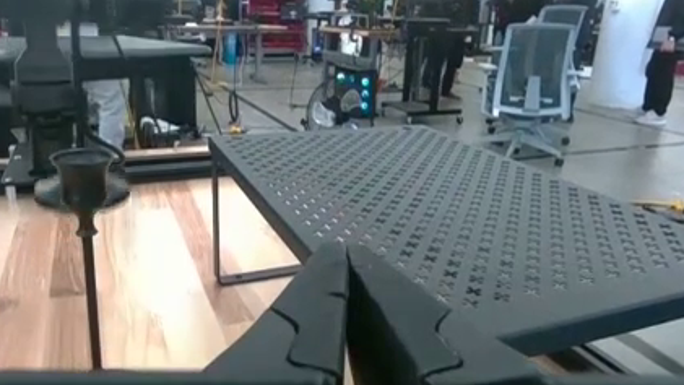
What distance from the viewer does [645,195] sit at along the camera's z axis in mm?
3445

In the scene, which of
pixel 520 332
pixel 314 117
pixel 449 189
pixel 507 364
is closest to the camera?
pixel 507 364

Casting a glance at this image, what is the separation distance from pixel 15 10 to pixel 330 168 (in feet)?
0.880

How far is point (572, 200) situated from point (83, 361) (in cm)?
34.7

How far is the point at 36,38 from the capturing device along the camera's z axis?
1.965 feet

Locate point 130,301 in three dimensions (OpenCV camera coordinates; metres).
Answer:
(-0.182, 0.093, 0.443)

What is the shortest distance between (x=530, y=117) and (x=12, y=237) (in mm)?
3864

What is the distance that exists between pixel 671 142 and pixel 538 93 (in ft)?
5.464

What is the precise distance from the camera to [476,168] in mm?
396

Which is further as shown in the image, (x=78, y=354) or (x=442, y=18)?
(x=442, y=18)

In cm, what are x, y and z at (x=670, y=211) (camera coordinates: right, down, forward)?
(186.7, 10.7, 319.8)

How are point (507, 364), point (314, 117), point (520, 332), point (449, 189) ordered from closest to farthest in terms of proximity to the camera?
point (507, 364)
point (520, 332)
point (449, 189)
point (314, 117)

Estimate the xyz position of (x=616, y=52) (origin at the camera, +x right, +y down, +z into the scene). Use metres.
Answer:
(2.530, -1.301, 5.091)

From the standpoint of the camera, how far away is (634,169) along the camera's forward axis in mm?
3959

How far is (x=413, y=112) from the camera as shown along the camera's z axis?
16.800 feet

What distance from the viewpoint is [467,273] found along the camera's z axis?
0.233 meters

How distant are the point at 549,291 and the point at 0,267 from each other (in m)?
0.480

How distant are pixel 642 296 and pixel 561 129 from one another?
15.454 feet

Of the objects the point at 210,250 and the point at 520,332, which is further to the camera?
the point at 210,250

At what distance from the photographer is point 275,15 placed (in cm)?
504.0

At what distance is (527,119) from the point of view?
13.169 feet

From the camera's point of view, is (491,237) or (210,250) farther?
(210,250)

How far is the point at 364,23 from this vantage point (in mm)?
5012
